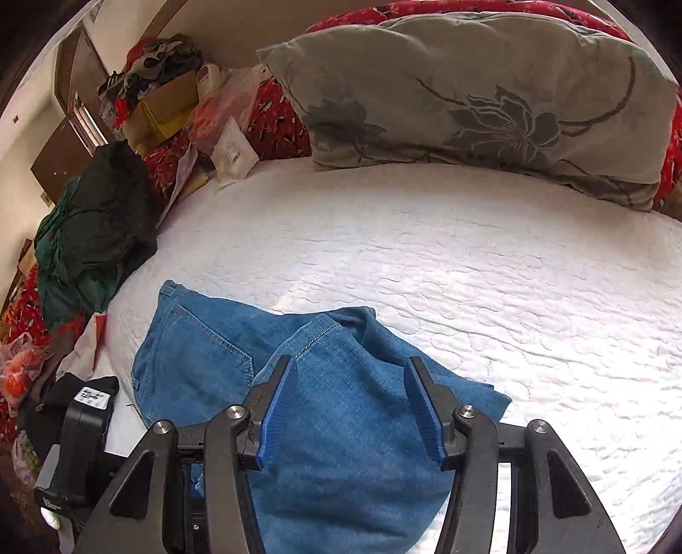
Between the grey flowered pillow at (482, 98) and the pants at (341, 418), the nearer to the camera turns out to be the pants.
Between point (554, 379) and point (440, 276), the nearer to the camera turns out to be point (554, 379).
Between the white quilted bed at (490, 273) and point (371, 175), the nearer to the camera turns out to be the white quilted bed at (490, 273).
